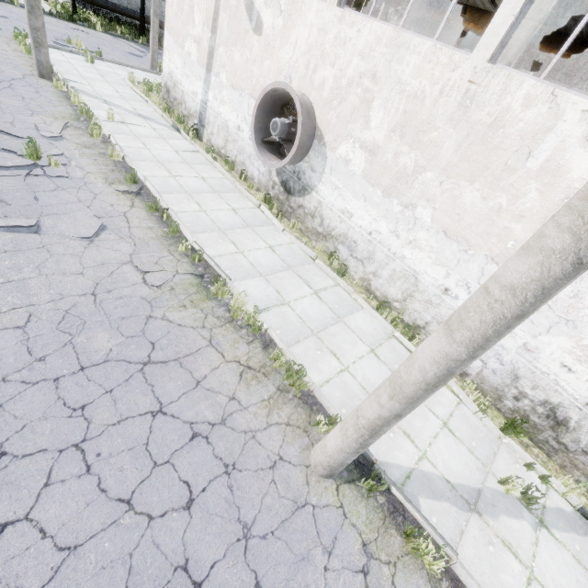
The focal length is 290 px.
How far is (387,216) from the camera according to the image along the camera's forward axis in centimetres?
751

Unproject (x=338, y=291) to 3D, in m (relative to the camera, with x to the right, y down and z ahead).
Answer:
(1.21, -0.06, 8.01)

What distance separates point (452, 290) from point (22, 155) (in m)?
11.1

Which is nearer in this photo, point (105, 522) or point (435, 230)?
point (105, 522)

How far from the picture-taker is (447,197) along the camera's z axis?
642 centimetres

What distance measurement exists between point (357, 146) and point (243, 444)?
728 cm

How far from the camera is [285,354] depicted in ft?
18.3

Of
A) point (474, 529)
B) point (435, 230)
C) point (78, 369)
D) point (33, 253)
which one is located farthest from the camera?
point (435, 230)

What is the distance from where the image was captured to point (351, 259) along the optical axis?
8609 mm

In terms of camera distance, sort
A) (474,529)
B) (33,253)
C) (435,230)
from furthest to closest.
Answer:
1. (435,230)
2. (33,253)
3. (474,529)

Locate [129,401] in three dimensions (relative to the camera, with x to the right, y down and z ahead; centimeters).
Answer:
(-236, 153, 421)

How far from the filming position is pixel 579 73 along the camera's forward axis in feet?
54.6

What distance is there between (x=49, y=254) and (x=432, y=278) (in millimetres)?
8134

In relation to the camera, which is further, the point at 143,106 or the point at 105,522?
the point at 143,106

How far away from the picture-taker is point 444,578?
398 cm

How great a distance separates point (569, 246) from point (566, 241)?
4 cm

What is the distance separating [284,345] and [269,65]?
877 centimetres

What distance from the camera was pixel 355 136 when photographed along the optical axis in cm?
761

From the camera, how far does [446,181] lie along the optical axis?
6.38 m

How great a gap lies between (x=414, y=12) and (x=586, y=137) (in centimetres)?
2130

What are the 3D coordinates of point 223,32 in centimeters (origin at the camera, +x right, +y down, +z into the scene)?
(-241, -897, 1009)

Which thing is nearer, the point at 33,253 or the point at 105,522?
the point at 105,522

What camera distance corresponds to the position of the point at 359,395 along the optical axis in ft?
18.7
